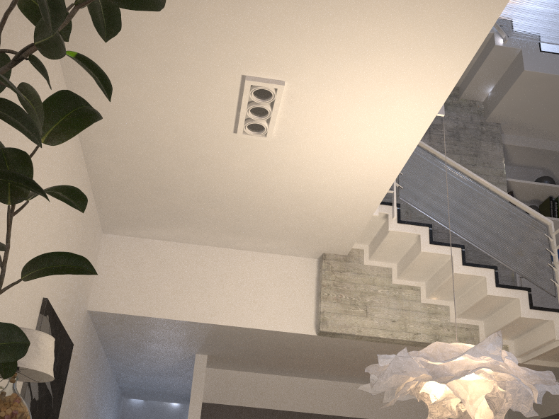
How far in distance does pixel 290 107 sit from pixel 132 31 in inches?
45.6

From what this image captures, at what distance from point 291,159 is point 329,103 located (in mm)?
755

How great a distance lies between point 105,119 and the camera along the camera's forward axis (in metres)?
4.56

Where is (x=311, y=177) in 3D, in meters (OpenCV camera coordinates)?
(0.26, -0.26, 5.09)

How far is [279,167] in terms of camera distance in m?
4.99

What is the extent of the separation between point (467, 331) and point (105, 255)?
12.1 feet

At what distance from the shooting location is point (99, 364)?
7.09 m

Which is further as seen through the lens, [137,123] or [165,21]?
[137,123]

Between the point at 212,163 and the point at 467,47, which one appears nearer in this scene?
the point at 467,47

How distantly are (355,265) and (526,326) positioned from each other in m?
1.69

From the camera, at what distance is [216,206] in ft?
18.5

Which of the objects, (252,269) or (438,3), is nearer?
(438,3)

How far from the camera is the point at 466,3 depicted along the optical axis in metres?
3.42

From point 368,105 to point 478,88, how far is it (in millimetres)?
3668

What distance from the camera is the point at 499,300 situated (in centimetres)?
575

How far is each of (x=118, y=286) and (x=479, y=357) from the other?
381 centimetres

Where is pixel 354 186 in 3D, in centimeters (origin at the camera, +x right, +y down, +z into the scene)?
(61, -19, 518)

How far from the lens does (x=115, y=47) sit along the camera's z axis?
387 centimetres

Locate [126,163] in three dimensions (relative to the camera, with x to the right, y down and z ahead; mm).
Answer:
(-1244, -371, 5083)

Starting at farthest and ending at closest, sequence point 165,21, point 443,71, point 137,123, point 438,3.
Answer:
point 137,123
point 443,71
point 165,21
point 438,3

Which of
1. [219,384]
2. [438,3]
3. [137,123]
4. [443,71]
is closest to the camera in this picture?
[438,3]

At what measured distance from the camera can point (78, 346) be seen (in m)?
5.73

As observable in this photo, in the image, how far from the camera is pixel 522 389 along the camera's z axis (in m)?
3.52
